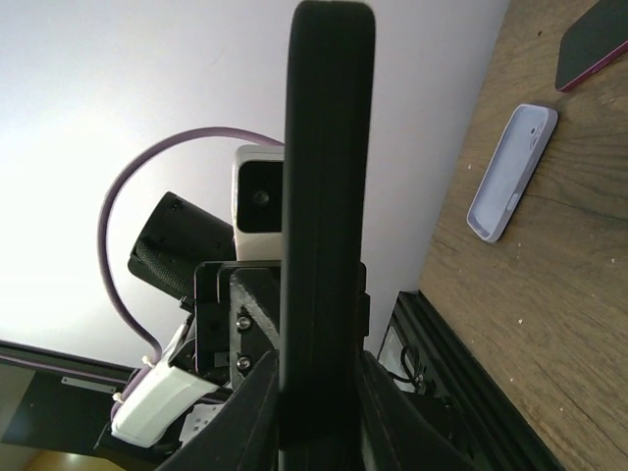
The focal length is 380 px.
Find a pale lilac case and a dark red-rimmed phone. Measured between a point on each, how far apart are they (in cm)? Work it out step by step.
Pale lilac case: at (511, 172), depth ≈ 43.2 cm
Dark red-rimmed phone: at (594, 39), depth ≈ 34.2 cm
Difference across the image ≈ 10.8 cm
Depth difference = 43.2 - 34.2 = 9.0 cm
Total distance = √(difference across the image² + depth difference²) = √(10.8² + 9.0²) = 14.1 cm
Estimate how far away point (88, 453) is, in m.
0.786
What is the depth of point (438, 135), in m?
0.650
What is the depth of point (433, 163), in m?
0.661
